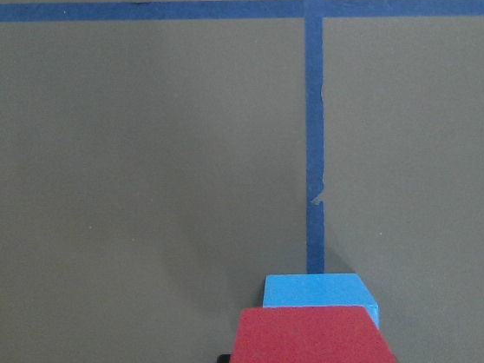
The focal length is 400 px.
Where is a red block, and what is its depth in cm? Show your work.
Pixel: (296, 334)
Opposite edges: (237, 334), (380, 334)
Apparent size = 380 - 237 = 143 px
Real size: about 4.9 cm
Distance from the camera = focal length * real size / apparent size = 400 * 4.9 / 143 = 13.7 cm
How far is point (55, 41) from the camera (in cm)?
22.2
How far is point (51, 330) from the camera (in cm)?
22.3
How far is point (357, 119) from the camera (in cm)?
22.3
